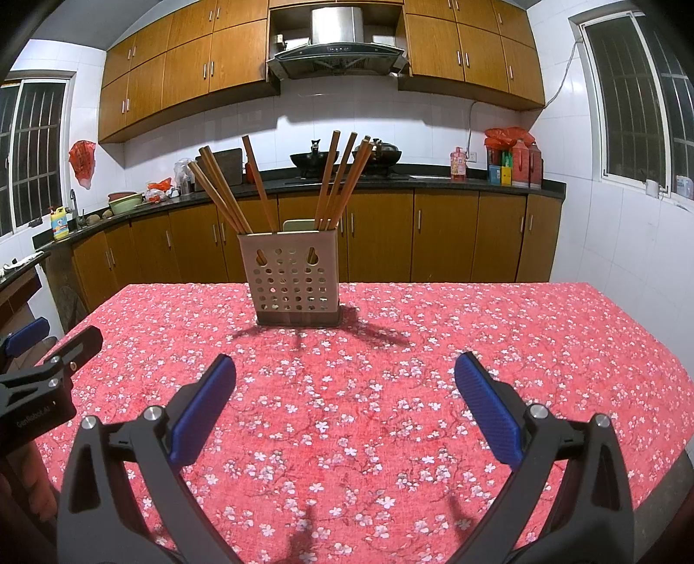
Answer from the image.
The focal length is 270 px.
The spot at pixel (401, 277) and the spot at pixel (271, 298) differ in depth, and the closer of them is the spot at pixel (271, 298).
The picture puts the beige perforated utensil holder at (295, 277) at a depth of 353 millimetres.
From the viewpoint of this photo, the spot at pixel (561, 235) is 1437 millimetres away.
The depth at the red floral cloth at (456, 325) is 373 millimetres.
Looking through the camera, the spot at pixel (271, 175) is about 1833 millimetres away.
